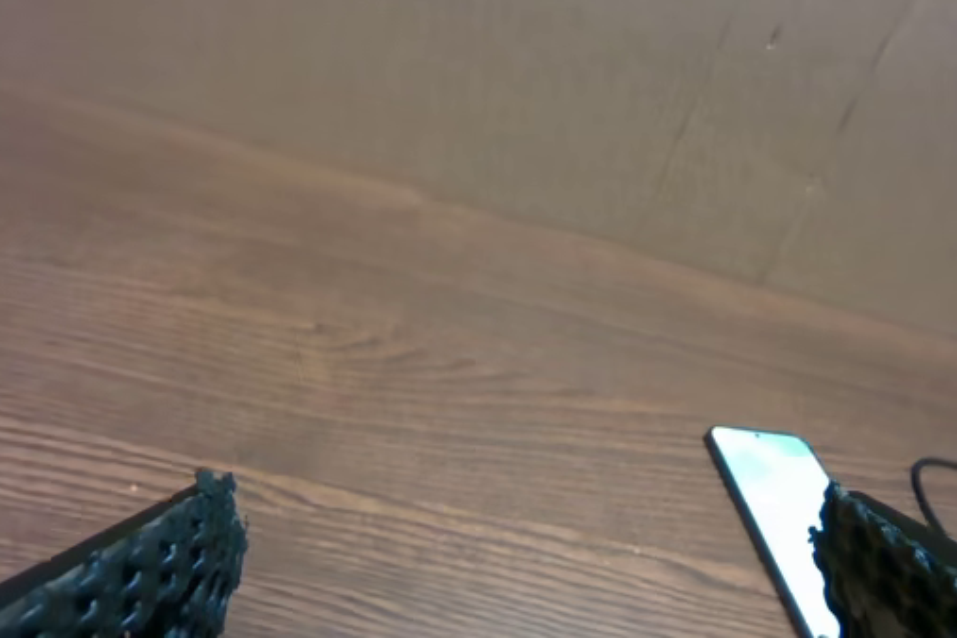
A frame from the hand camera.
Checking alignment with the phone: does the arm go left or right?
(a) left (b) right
b
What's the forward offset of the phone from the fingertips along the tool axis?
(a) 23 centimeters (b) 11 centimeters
a
